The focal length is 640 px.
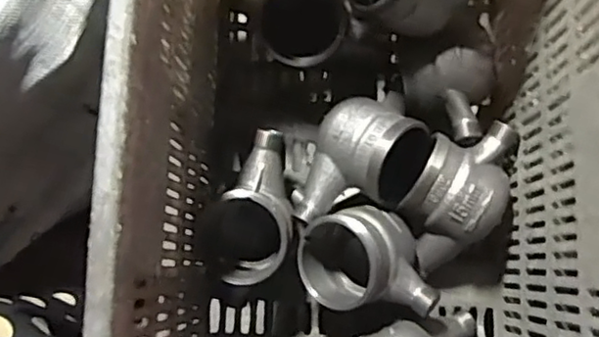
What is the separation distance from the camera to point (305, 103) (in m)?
0.656

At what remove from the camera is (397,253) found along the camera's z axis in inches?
21.22

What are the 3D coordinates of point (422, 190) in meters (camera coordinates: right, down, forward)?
(0.105, 0.019, 0.548)

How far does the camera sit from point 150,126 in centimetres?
41.3

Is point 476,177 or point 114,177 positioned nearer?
point 114,177

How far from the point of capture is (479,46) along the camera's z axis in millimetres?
572

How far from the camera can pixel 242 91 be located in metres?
0.639

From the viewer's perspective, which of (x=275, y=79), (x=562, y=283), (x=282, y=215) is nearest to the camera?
(x=562, y=283)

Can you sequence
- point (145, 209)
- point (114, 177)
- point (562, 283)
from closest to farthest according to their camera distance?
point (114, 177) → point (145, 209) → point (562, 283)

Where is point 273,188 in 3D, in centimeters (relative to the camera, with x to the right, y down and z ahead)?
(-2.3, 1.8, 56.9)

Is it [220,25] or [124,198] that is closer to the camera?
[124,198]

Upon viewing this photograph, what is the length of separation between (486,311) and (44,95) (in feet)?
1.524

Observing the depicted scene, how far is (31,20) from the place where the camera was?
22.23 inches

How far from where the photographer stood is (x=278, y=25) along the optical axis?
1.935 ft

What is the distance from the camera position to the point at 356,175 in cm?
54.7

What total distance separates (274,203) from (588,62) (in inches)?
10.51

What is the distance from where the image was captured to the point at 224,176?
644mm

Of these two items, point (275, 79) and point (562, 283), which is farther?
point (275, 79)

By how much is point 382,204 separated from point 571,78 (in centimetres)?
18.0

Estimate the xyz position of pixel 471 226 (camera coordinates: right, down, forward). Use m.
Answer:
(0.146, 0.050, 0.546)

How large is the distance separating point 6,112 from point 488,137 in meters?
0.435

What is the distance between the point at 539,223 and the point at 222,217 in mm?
273

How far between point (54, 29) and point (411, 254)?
37.9 centimetres
